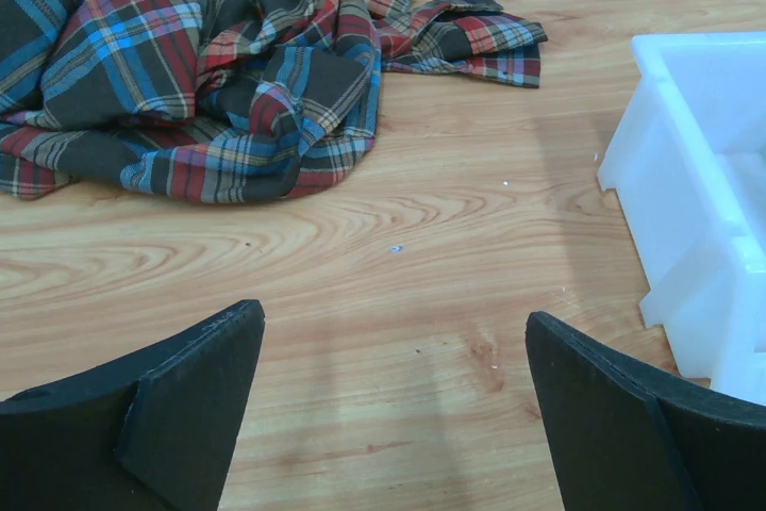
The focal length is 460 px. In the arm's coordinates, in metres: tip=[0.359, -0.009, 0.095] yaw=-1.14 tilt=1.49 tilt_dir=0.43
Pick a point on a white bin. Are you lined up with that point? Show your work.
White bin: pixel (759, 284)
Where the gripper would land if it went straight down: (405, 400)
Offset right in the image ≈ 0.128 m
Offset up in the image ≈ 0.016 m
Image right, in the arm's axes = (cos(yaw), sin(yaw)) = (cos(-1.14), sin(-1.14)) = (0.418, -0.909)
Image up, in the arm's axes = (-sin(yaw), cos(yaw)) = (0.909, 0.418)
Move = offset right × image right + offset up × image up = 0.128 × (0.418, -0.909) + 0.016 × (0.909, 0.418) = (0.068, -0.110) m
Target = tip + move = (0.359, -0.009) + (0.068, -0.110) = (0.427, -0.119) m
Length of the move = √(0.068² + (-0.110)²) = 0.129 m
Lined up (within 0.02 m)? 0.129 ≥ 0.02, so no
